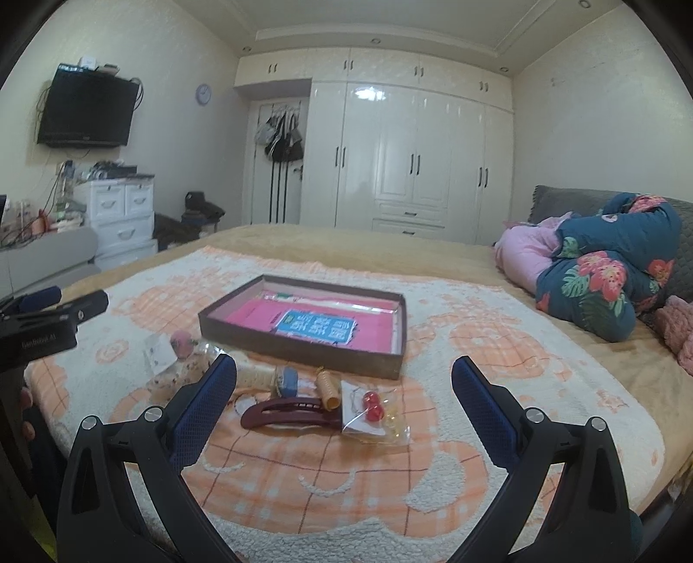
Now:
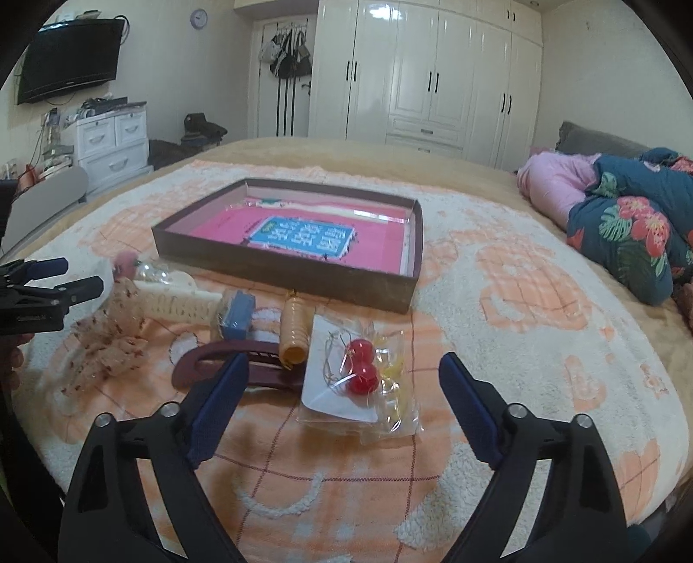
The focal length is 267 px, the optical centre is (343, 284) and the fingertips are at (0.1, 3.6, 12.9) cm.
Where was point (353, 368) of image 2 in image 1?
[369, 406]
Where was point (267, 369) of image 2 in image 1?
[312, 413]
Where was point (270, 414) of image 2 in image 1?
[318, 439]
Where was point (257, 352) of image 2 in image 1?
[305, 404]
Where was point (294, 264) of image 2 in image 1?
[315, 348]
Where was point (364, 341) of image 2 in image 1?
[373, 392]
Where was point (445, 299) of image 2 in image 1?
[425, 368]
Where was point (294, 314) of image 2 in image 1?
[326, 380]
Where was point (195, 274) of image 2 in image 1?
[244, 353]
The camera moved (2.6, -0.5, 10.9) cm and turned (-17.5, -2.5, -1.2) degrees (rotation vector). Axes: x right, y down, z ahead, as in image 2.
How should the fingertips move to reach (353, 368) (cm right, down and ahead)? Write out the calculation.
In image 1: (369, 406)
Lens distortion: too large to triangulate
Depth by eye ≈ 13.4 cm
Right of the camera = (x − centre x) × depth ÷ focal length = (353 − 343) × 13.4 ÷ 267 = 0.5 cm
Down from the camera = (y − centre y) × depth ÷ focal length = (368 − 284) × 13.4 ÷ 267 = 4.2 cm
Offset = (right, down, depth) − fingertips = (0.5, 4.2, 13.4) − (0.1, 3.6, 12.9) = (0.4, 0.6, 0.5) cm
Between the fingers? yes
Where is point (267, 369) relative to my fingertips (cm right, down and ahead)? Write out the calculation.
In image 1: (312, 413)
Lens distortion: small
With the camera's turn undone = (312, 413) rotated by (17.5, 2.5, 1.2) degrees = (324, 322)
Parallax in x = 324 − 267 = 57 px
Pixels from centre = 324 − 343 = -19 px
Depth = (focal length × move right − pixels from centre × move ahead) ÷ parallax = (267 × 2.6 − (-19) × 10.9) ÷ 57 = (694.2 − (-207.1)) ÷ 57 = 901.3 ÷ 57 = 15.8 cm
Right of the camera ≈ -4.8 cm
Down from the camera ≈ 5.3 cm
Offset = (right, down, depth) − fingertips = (-4.8, 5.3, 15.8) − (0.1, 3.6, 12.9) = (-4.9, 1.7, 2.9) cm
Between the fingers? no
